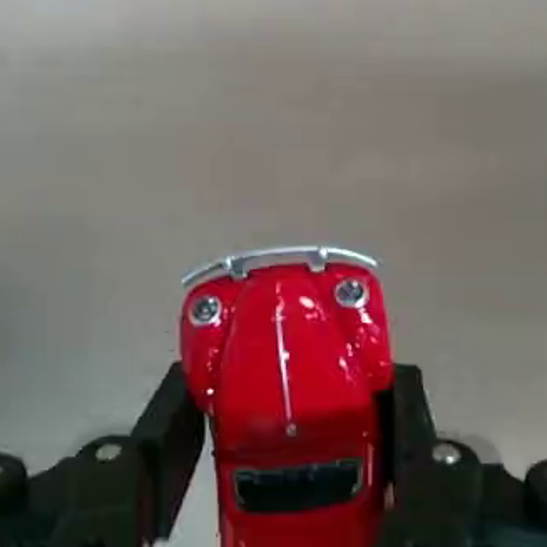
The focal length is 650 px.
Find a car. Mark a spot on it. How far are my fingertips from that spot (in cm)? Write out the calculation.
Where the fingertips would meet: pixel (298, 395), depth ≈ 15.6 cm
Car: pixel (286, 383), depth ≈ 12.6 cm
Forward = object depth − fingertip depth = 12.6 − 15.6 = -3.0 cm
Right of the fingertips ≈ -0.1 cm
Down from the fingertips ≈ -1.2 cm
Total distance = √(forward² + right² + down²) = √((-3.0)² + (-0.1)² + (-1.2)²) = 3.2 cm
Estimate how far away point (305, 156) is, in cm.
28.6
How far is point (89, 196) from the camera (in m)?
0.289
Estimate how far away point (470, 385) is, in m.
0.333
